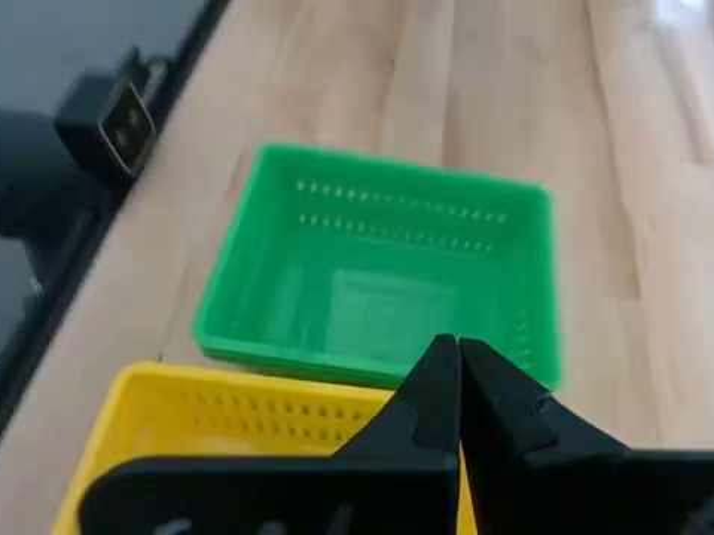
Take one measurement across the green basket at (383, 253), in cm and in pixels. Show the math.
Actual size ≈ 15.8 cm
Edge pixels: (222, 249), (554, 301)
Size in pixels = √((554 − 222)² + (301 − 249)²) = 336 px
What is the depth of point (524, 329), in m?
0.26
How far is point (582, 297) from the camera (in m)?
0.31
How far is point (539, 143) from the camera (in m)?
0.38
